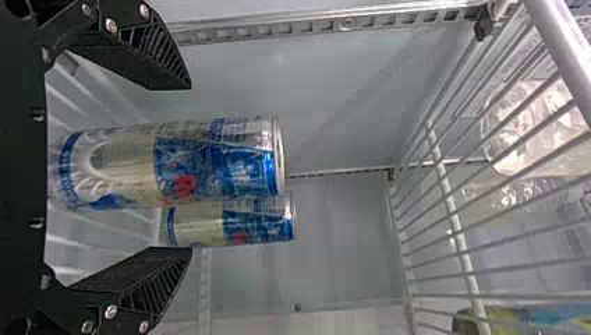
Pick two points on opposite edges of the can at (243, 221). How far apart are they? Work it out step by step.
Physical size ≈ 13.2 cm
Opposite edges: (161, 230), (294, 216)
Size in the image = √((294 − 161)² + (230 − 216)²) = 134 px
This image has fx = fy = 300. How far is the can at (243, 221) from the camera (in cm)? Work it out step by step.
Distance = focal length × physical size ÷ size in the image = 300 × 13.2 ÷ 134 = 29.6 cm
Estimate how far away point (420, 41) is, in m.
0.23
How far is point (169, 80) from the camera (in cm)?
16.3
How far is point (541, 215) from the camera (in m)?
0.46
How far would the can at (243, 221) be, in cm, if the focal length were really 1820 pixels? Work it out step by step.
Distance = focal length × physical size ÷ size in the image = 1820 × 13.2 ÷ 134 = 179.3 cm
